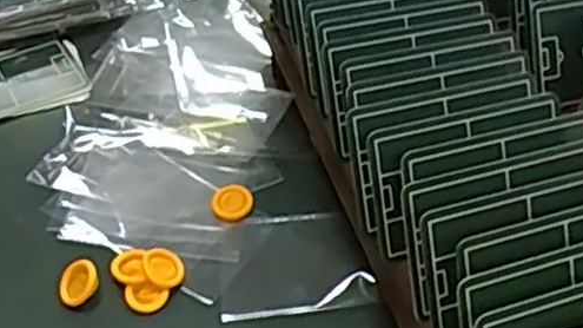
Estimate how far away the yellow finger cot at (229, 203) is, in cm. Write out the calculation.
Edges: (210, 203), (254, 203)
Physical size: about 2.2 cm
Size in pixels = 254 - 210 = 44 px
Focal length: about 780 px
Distance = focal length * physical size / size in pixels = 780 * 2.2 / 44 = 39.0 cm
